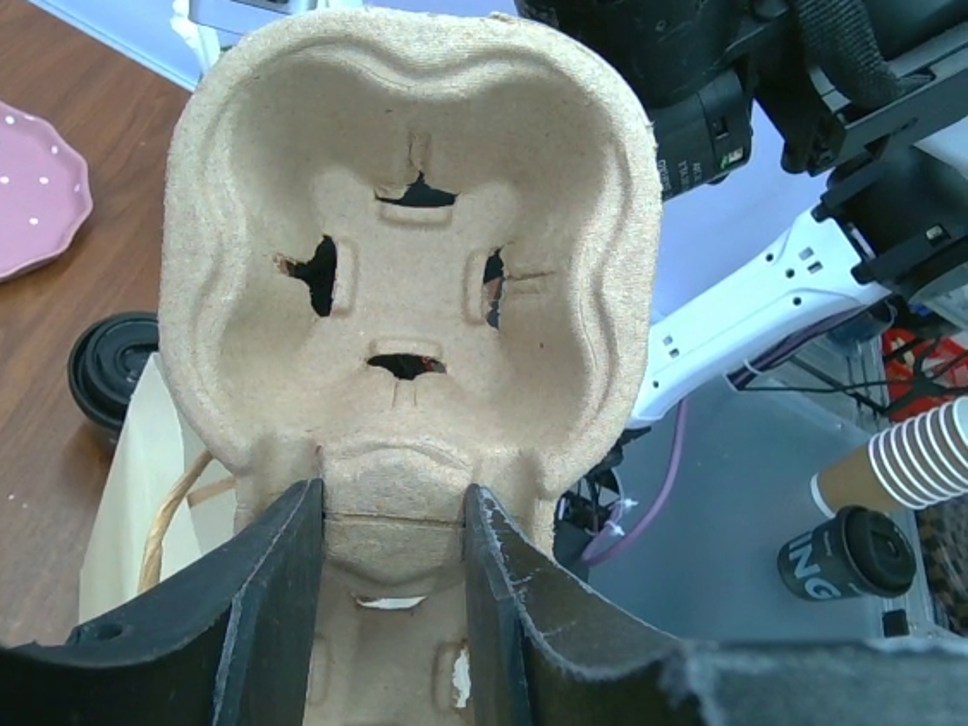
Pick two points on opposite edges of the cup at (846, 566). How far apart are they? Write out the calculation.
True span ≈ 8.7 cm
Edge pixels: (844, 510), (848, 598)
Apparent span = √((848 − 844)² + (598 − 510)²) = 88 px
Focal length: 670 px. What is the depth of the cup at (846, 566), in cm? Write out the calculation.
Distance = focal length × true span ÷ apparent span = 670 × 8.7 ÷ 88 = 66.2 cm
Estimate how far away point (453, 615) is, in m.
0.171
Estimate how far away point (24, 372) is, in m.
0.500
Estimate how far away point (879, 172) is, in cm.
38.8
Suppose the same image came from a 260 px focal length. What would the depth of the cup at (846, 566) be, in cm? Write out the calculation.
Distance = focal length × true span ÷ apparent span = 260 × 8.7 ÷ 88 = 25.7 cm
